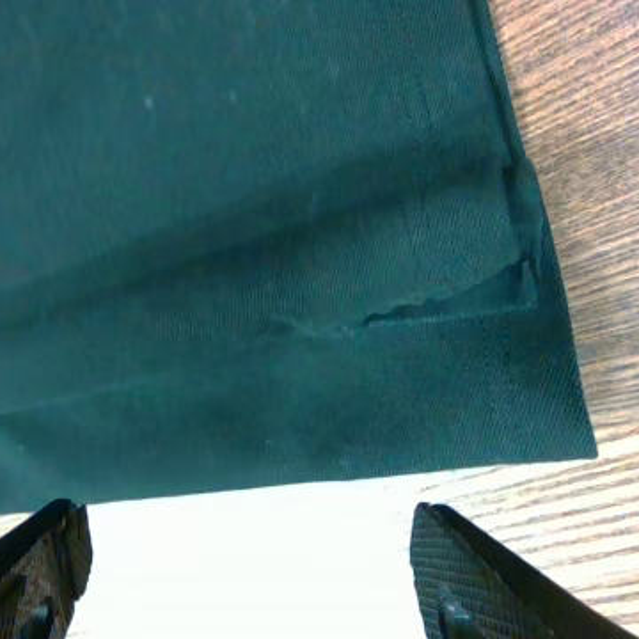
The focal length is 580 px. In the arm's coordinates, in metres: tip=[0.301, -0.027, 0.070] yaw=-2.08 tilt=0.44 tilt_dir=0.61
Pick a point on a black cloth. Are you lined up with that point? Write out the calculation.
Black cloth: at (123, 254)
Going straight down, the gripper lands at: (361, 376)
Gap right in the image ≈ -0.082 m
Gap up in the image ≈ 0.031 m
Image right, in the arm's axes = (cos(yaw), sin(yaw)) = (cos(-2.08), sin(-2.08)) = (-0.487, -0.873)
Image up, in the arm's axes = (-sin(yaw), cos(yaw)) = (0.873, -0.487)
Move = gap right · image right + gap up · image up = -0.082 · (-0.487, -0.873) + 0.031 · (0.873, -0.487) = (0.067, 0.056) m
Goal = tip + move = (0.301, -0.027) + (0.067, 0.056) = (0.368, 0.029) m
Length of the move = √(0.067² + 0.056²) = 0.087 m
Lined up (within 0.02 m)? 0.087 ≥ 0.02, so no
